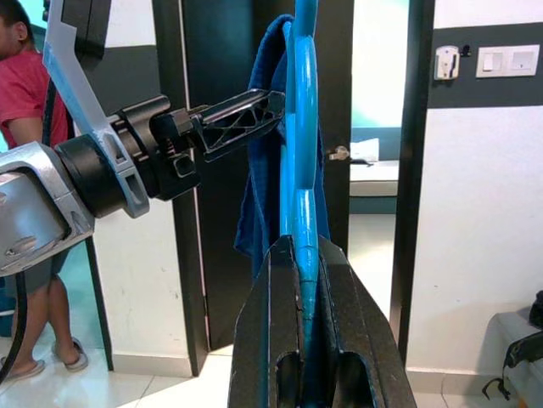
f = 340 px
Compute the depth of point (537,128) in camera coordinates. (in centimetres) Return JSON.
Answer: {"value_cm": 91.3}
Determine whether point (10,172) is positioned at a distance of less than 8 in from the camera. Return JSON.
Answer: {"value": true}
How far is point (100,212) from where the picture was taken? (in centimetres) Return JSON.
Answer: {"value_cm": 18.9}
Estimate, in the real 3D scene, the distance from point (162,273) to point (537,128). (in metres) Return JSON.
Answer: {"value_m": 1.212}
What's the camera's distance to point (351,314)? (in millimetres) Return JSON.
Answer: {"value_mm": 70}
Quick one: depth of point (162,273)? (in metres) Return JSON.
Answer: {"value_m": 1.190}
